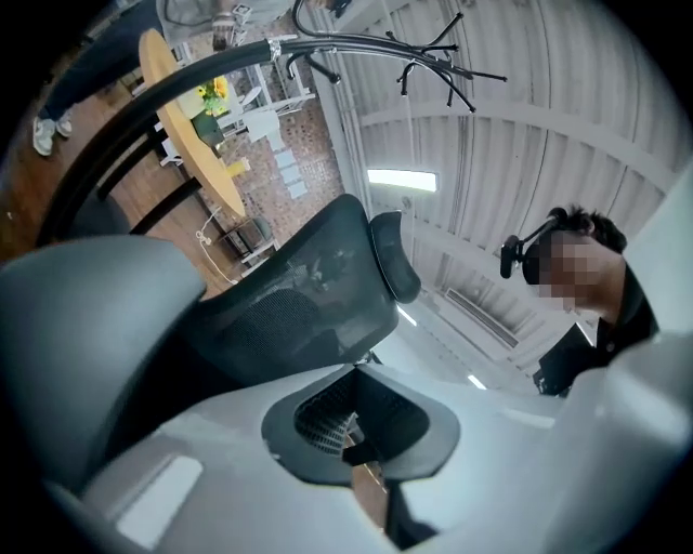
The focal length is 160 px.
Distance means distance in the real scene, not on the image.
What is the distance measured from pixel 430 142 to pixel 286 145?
2.02 m

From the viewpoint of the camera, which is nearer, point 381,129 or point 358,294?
point 358,294

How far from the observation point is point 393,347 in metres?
4.01

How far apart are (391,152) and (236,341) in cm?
282.6

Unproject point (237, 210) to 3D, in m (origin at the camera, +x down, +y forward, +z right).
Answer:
(-0.288, 0.567, -0.467)

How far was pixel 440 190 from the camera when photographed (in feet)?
6.30

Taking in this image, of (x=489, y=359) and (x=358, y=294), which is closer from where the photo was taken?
(x=358, y=294)

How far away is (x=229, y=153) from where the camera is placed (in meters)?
1.58

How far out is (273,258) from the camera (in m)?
0.32

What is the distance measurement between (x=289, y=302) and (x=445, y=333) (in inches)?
142.26

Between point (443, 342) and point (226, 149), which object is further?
point (443, 342)

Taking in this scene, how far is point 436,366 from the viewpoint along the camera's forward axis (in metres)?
3.41

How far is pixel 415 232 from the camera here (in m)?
2.53

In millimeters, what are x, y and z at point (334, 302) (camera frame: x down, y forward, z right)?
(62, 448, -47)

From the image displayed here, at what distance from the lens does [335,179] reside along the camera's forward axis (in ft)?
8.73

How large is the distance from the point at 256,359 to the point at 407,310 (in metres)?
3.86

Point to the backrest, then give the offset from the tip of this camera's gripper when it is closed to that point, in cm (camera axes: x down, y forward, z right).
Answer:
(291,303), offset (0.1, 25.2, -14.4)

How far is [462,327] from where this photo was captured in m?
2.40
